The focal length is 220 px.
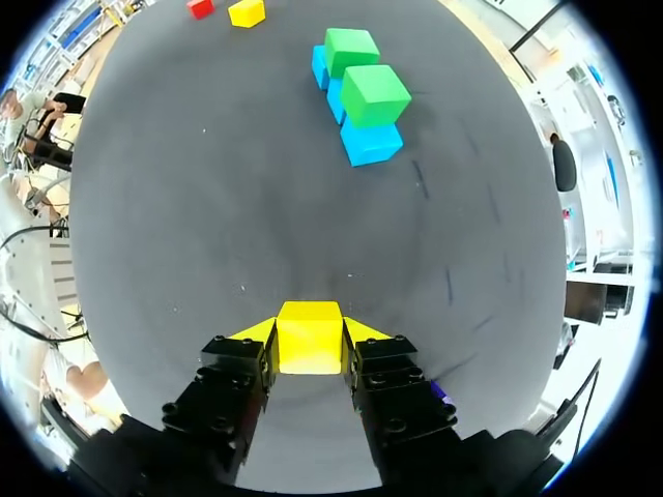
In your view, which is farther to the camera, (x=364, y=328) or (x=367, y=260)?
(x=367, y=260)

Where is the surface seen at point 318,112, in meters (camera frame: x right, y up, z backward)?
(0.001, 0.102, -0.152)

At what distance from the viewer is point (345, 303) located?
0.149 meters

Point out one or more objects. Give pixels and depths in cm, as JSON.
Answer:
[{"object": "held yellow cube", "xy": [309, 337], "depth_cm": 9.1}]

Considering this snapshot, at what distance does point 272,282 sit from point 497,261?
20.7cm

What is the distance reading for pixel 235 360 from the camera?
2.41 inches

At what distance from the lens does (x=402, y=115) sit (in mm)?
156

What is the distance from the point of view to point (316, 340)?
91 mm

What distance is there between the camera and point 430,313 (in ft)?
0.502

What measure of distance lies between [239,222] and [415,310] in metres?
0.147

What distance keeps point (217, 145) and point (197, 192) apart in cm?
4.0

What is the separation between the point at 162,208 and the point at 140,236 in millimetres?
33

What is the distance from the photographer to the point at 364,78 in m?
0.093

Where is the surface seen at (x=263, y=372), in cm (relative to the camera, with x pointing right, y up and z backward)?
(-1.9, -4.8, -6.8)

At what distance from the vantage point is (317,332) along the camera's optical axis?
0.091 metres

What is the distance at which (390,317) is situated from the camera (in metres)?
0.151

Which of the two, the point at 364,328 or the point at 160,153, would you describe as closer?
the point at 364,328
